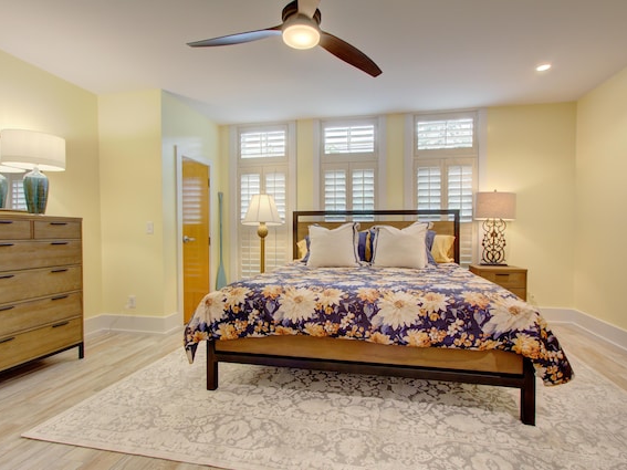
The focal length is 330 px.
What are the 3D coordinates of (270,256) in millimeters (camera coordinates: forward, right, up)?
(4577, -602, -293)

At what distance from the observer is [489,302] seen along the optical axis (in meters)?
1.91

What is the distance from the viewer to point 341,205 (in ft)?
14.2

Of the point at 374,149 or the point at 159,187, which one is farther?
the point at 374,149

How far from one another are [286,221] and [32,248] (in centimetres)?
270

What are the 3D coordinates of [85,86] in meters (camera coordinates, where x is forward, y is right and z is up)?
(3.38, -2.35, 1.53)

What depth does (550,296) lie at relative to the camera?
391 centimetres

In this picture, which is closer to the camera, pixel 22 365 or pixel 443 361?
pixel 443 361

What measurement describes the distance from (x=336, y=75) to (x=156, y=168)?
207 cm

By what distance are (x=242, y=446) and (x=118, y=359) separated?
5.69 ft

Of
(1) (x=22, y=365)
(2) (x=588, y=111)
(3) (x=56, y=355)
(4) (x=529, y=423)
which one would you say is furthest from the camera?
(2) (x=588, y=111)

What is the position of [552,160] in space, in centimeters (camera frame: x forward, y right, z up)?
(388, 281, 87)

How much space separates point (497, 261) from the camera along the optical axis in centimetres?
395

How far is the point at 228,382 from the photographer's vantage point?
2422 mm

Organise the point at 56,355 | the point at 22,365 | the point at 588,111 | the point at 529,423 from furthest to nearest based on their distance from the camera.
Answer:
the point at 588,111
the point at 56,355
the point at 22,365
the point at 529,423

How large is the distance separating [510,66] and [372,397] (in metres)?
3.04

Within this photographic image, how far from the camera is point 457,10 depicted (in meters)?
2.19

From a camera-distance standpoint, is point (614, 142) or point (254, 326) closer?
point (254, 326)

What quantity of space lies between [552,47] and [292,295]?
2.84m

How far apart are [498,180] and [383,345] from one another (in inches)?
117

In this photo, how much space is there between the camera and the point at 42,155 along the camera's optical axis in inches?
101

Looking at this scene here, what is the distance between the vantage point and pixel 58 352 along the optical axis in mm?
2631

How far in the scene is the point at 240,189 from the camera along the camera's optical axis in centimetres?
467
